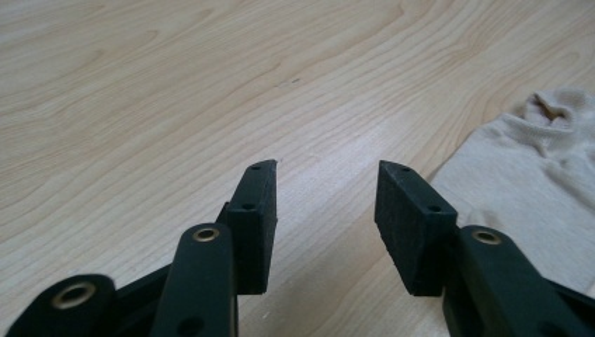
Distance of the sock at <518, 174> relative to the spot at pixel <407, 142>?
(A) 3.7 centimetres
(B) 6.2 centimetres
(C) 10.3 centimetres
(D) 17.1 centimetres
B
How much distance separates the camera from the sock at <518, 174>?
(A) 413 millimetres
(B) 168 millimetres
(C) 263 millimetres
B
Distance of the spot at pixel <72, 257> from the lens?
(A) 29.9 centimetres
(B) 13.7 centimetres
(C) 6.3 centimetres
B
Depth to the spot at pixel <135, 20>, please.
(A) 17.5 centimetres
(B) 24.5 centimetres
B
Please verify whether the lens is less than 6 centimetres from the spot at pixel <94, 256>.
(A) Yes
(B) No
B
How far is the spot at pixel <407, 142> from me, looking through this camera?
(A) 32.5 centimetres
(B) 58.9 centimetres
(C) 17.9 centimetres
C
